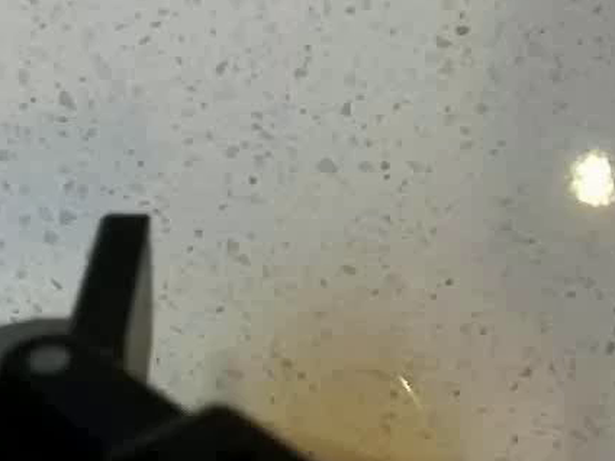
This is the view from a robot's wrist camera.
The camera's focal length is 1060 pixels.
The front-to-back separation from the surface at column 83, row 373 back to the surface at column 367, row 71 is 173 millimetres.
